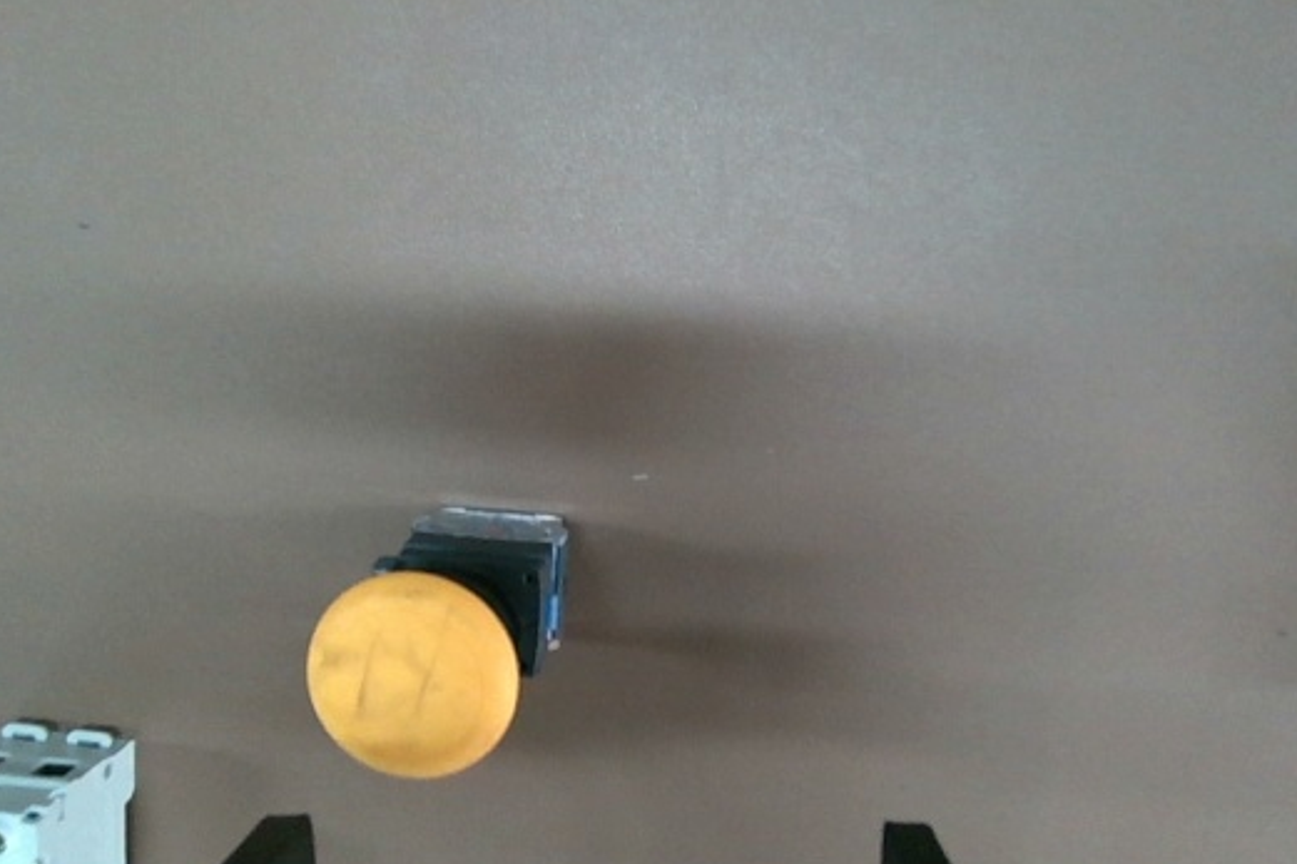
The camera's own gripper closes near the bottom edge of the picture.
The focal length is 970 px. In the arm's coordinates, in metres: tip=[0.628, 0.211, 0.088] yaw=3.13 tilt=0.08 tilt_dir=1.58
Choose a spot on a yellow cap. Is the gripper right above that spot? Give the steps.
Yellow cap: at (416, 673)
Where the gripper would land: (625, 652)
Error right in the picture ≈ -0.033 m
Error up in the picture ≈ 0.027 m, ignoring height (the point only appears below the landing spot because of the viewpoint)
Picture right, in the arm's axes = (cos(yaw), sin(yaw)) = (cos(3.13), sin(3.13)) = (-1.000, 0.012)
Picture up, in the arm's axes = (-sin(yaw), cos(yaw)) = (-0.012, -1.000)
Move = error right × picture right + error up × picture up = -0.033 × (-1.000, 0.012) + 0.027 × (-0.012, -1.000) = (0.033, -0.027) m
New position = tip + move = (0.628, 0.211) + (0.033, -0.027) = (0.661, 0.184) m
Distance to move = √(0.033² + (-0.027)²) = 0.043 m
Lined up (within 0.02 m)? 0.043 ≥ 0.02, so no
